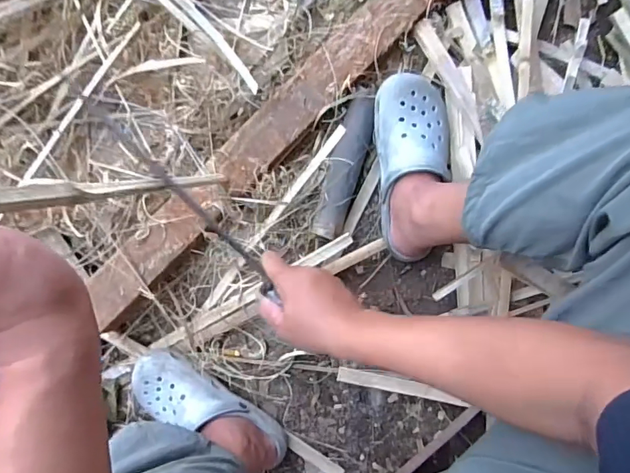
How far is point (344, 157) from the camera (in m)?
0.68
